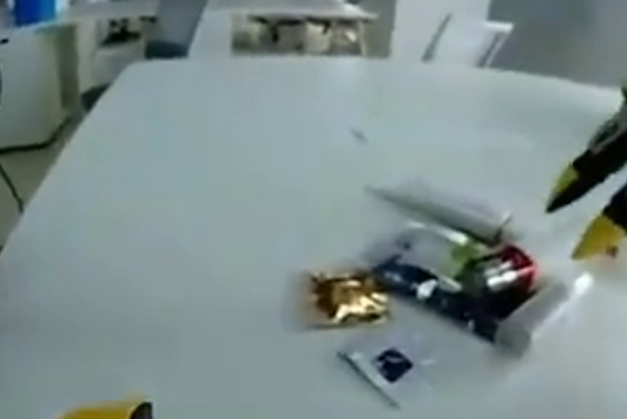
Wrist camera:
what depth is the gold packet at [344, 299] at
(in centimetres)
It's roughly 34.0 centimetres from the lens.
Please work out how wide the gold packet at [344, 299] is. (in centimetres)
That'd be about 6.1 centimetres.
